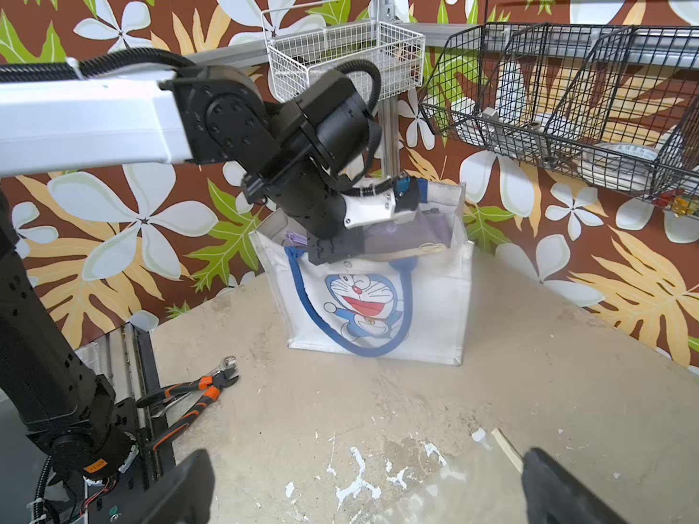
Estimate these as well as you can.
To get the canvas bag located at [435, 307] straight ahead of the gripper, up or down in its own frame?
You'd move down.
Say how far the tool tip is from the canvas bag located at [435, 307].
It's 39.6 cm.
